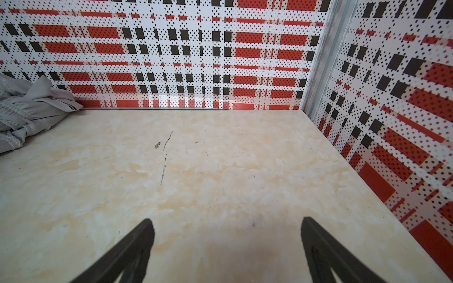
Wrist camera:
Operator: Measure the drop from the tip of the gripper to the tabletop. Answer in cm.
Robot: 11.1 centimeters.
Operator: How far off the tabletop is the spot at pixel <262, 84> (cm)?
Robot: 5.5 centimeters.
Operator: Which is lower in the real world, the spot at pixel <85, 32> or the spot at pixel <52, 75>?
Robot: The spot at pixel <52, 75>.
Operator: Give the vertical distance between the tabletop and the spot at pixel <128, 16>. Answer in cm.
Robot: 19.5 centimeters.
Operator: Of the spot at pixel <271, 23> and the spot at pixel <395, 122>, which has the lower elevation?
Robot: The spot at pixel <395, 122>.
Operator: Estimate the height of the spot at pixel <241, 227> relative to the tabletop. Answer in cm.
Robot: 0.0 centimeters.
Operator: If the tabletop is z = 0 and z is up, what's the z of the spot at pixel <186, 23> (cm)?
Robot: 18.6 centimeters.
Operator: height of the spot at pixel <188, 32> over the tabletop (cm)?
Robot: 16.9 centimeters.
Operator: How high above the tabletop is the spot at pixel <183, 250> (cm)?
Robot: 0.0 centimeters.
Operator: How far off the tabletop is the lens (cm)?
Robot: 20.7 centimeters.
